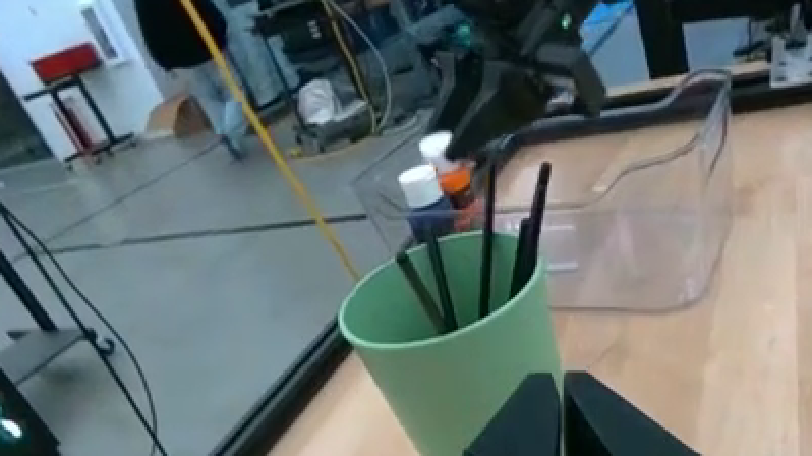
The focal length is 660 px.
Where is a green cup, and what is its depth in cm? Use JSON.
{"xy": [454, 347], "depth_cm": 23.7}
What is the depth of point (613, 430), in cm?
8.2
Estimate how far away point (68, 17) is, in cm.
520.4
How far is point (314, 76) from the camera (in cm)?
462.3
